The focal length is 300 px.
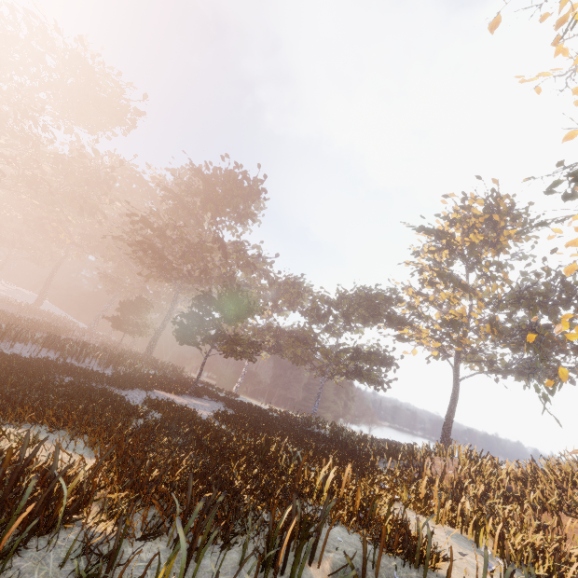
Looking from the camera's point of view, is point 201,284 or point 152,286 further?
point 152,286

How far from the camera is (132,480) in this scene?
5789 millimetres

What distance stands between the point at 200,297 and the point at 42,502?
64.9ft

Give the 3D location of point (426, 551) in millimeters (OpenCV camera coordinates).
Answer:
(3144, 5981, 6778)

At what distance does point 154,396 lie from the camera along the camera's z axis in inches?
674

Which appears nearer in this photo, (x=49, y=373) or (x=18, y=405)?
(x=18, y=405)

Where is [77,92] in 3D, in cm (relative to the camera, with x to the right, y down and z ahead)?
(-2693, -2509, 3842)

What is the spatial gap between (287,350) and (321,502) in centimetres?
3064

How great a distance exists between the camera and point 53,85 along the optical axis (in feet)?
111

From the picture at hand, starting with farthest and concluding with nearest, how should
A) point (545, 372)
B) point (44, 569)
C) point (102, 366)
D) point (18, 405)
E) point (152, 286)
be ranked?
point (152, 286) > point (545, 372) > point (102, 366) > point (18, 405) > point (44, 569)

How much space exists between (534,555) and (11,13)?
53174 millimetres

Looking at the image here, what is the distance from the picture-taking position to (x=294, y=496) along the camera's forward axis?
5387 mm

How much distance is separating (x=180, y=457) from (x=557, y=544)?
1339 cm

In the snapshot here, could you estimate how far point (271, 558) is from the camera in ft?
14.9

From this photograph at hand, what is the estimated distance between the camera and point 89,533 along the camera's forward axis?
4.55 m

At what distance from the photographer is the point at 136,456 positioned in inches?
278

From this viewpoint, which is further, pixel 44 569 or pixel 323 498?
pixel 323 498

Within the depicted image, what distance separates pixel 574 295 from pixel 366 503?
3734 centimetres

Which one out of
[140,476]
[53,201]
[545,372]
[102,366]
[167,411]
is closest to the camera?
[140,476]

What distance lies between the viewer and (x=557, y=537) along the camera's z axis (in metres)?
11.2

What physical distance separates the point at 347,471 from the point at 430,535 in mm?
3057

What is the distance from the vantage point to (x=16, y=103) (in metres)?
32.0

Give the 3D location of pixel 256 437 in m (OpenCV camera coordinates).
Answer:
(-1.48, 6.92, 13.94)
